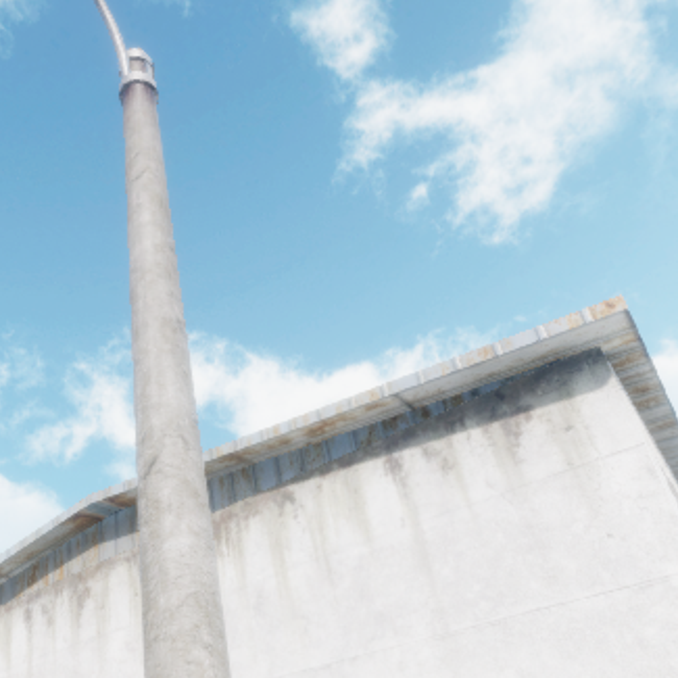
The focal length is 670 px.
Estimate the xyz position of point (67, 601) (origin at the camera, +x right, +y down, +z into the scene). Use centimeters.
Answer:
(-496, 486, 1108)

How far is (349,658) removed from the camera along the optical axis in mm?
8005

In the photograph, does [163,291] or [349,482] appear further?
[349,482]

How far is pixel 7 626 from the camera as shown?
11679 millimetres

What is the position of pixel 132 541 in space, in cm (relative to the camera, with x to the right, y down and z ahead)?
(-360, 358, 1087)

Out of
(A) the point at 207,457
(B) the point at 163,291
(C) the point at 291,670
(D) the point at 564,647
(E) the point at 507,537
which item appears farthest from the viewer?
(A) the point at 207,457

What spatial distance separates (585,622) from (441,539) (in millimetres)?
1829

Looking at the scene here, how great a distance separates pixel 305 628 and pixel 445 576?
2.08 meters

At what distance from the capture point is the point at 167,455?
3236 millimetres

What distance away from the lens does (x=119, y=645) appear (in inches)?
394

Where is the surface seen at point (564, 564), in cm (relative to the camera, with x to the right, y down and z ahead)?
(242, 252, 733)

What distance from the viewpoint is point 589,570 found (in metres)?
7.18

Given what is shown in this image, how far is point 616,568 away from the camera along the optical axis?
7065 millimetres

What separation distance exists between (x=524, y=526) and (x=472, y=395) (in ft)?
5.99

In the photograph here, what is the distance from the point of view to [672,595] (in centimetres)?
672

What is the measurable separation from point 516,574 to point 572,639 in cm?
88

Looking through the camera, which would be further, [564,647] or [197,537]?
[564,647]

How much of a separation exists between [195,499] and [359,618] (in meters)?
5.85

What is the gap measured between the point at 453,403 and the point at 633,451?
2.17 meters

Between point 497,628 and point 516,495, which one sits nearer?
point 497,628

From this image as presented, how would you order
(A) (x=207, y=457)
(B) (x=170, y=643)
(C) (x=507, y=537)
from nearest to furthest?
(B) (x=170, y=643), (C) (x=507, y=537), (A) (x=207, y=457)

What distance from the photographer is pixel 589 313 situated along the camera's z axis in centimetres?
786

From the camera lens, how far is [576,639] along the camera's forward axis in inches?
272
